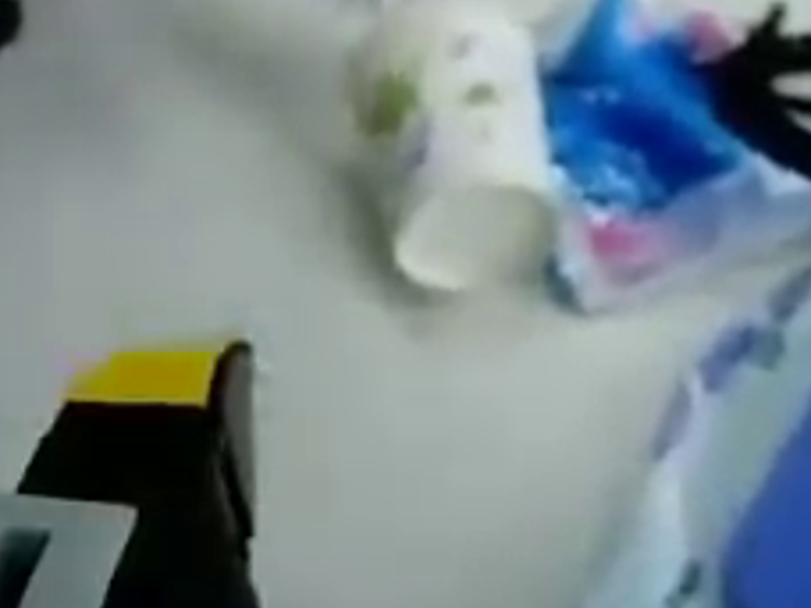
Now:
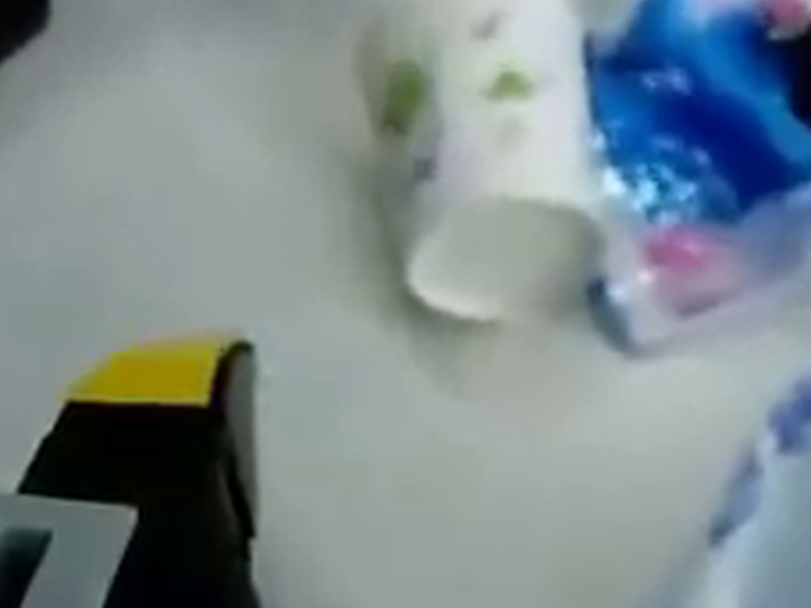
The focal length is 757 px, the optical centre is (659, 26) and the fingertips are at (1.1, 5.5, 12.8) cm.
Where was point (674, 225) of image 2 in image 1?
[615, 213]
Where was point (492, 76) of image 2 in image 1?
[467, 86]
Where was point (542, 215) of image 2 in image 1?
[510, 200]
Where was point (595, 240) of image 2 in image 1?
[552, 223]
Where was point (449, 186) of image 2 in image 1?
[436, 175]
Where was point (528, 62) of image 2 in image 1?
[495, 75]
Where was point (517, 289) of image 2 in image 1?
[488, 264]
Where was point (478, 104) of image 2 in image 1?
[456, 109]
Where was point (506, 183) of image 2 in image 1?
[482, 173]
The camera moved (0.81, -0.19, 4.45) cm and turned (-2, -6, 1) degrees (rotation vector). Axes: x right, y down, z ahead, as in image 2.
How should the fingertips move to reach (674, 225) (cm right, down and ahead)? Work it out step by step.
In image 1: (615, 213)
Lens distortion: small
With the camera's turn undone = (615, 213) rotated by (2, 6, -1) degrees = (697, 185)
Parallax in y = 185 - 225 = -40 px
Pixels from centre = 185 - 26 = 159 px
Depth = (focal length · move down - pixels from centre · move ahead) / parallax = (757 · (-0.19) - 159 · 4.45) / (-40) = (-143.83 - 707.55) / (-40) = -851.38 / (-40) = 21.3 cm
Right of the camera ≈ 0.4 cm
Down from the camera ≈ 5.8 cm
Offset = (right, down, depth) - fingertips = (0.4, 5.8, 21.3) - (1.1, 5.5, 12.8) = (-0.7, 0.3, 8.5) cm
Between the fingers? no
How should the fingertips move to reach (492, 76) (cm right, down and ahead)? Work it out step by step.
In image 1: (467, 86)
Lens distortion: small
With the camera's turn undone = (467, 86) rotated by (2, 6, -1) degrees = (551, 61)
Parallax in x = 551 - 492 = 59 px
Pixels from centre = 551 - 659 = -108 px
Depth = (focal length · move right - pixels from centre · move ahead) / parallax = (757 · 0.81 - (-108) · 4.45) / 59 = (613.17 - (-480.6)) / 59 = 1093.77 / 59 = 18.5 cm
Right of the camera = (x - centre x) · depth / focal length = (492 - 659) · 18.5 / 757 = -4.1 cm
Down from the camera = (y - centre y) · depth / focal length = (76 - 26) · 18.5 / 757 = 1.2 cm
Offset = (right, down, depth) - fingertips = (-4.1, 1.2, 18.5) - (1.1, 5.5, 12.8) = (-5.2, -4.3, 5.7) cm
Between the fingers? no
